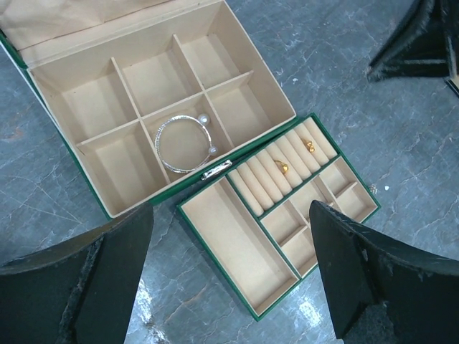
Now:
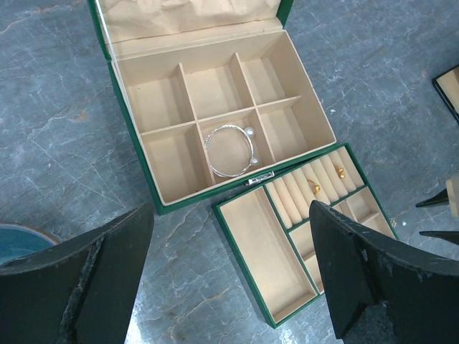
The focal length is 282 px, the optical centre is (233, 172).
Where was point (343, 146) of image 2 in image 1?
[309, 117]
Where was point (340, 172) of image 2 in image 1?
[309, 146]
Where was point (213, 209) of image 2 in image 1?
[176, 209]
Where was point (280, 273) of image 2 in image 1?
[258, 263]
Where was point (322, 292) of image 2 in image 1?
[304, 276]
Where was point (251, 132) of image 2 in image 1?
[205, 119]
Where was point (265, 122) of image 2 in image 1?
[220, 106]
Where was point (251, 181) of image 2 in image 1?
[207, 174]
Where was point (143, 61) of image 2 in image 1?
[67, 62]
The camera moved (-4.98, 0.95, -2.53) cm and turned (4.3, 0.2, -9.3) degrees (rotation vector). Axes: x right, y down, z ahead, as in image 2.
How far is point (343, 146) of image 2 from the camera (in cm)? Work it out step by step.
In image 1: (309, 117)
Lens distortion: small
Without the rotation = (309, 117) rotated by (-4.3, -0.2, 9.3) degrees = (313, 151)
Parallax in x = 313 - 343 = -30 px
Pixels from centre = 313 - 233 = 80 px
Depth = (focal length * move right - pixels from centre * move ahead) / parallax = (282 * (-4.98) - 80 * (-2.53)) / (-30) = (-1404.36 - (-202.4)) / (-30) = -1201.96 / (-30) = 40.1 cm
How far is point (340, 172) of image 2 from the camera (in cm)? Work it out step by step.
In image 1: (309, 146)
Lens distortion: small
Without the rotation = (309, 146) rotated by (-4.3, -0.2, 9.3) degrees = (309, 180)
Parallax in x = 309 - 340 = -31 px
Pixels from centre = 309 - 233 = 76 px
Depth = (focal length * move right - pixels from centre * move ahead) / parallax = (282 * (-4.98) - 76 * (-2.53)) / (-31) = (-1404.36 - (-192.28)) / (-31) = -1212.08 / (-31) = 39.1 cm
